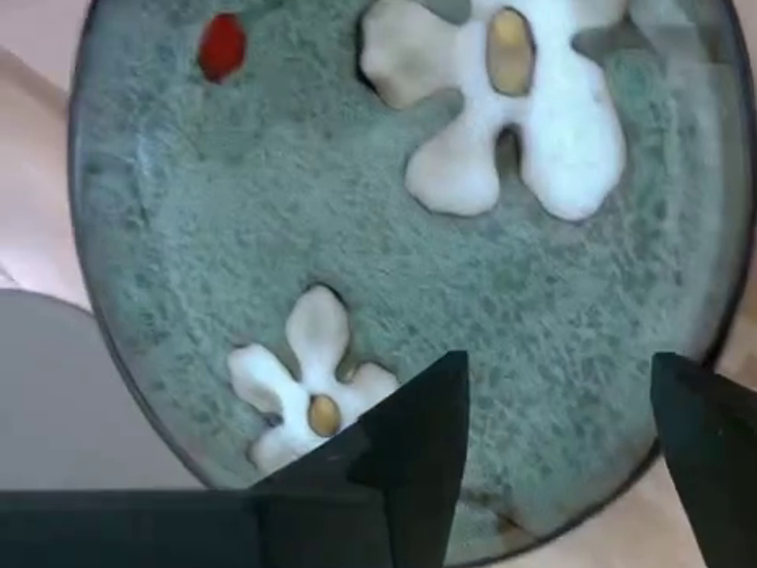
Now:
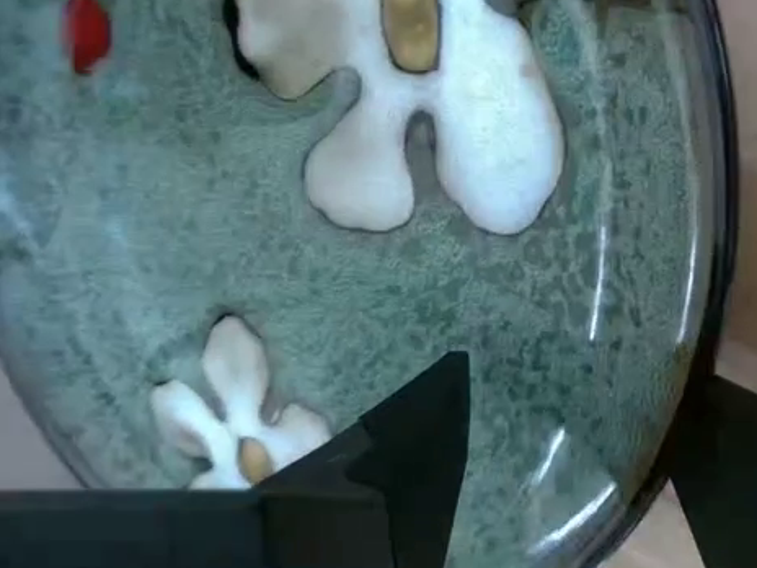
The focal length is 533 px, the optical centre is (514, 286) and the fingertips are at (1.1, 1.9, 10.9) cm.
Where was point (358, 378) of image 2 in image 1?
[433, 339]
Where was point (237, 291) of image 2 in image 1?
[328, 264]
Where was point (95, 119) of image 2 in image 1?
[216, 117]
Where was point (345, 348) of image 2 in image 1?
[423, 313]
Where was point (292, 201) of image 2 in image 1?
[391, 190]
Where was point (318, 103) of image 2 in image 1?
[425, 113]
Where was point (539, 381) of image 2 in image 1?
[593, 336]
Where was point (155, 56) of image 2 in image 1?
[283, 69]
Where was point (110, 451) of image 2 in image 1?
[187, 405]
